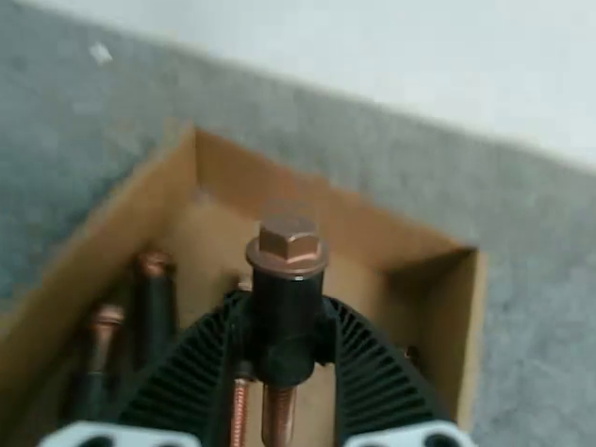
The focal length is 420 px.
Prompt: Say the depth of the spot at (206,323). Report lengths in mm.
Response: 107 mm

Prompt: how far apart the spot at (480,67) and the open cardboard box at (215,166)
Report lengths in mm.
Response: 209 mm

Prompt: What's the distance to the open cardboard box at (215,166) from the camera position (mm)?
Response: 223 mm

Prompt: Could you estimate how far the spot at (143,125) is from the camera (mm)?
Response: 273 mm

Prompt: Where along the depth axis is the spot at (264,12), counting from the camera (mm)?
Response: 300 mm

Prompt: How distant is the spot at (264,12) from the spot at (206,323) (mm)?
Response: 260 mm

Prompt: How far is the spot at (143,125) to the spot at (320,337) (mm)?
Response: 211 mm

